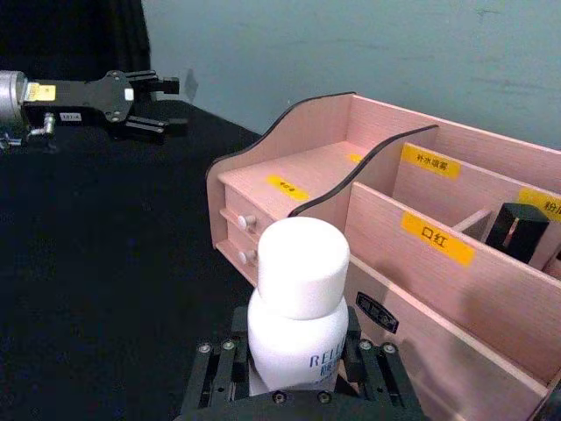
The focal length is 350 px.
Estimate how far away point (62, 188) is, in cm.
45.7
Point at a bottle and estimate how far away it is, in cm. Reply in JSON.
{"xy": [296, 310], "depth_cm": 12.0}
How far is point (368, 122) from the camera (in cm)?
37.6
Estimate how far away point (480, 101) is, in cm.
36.2
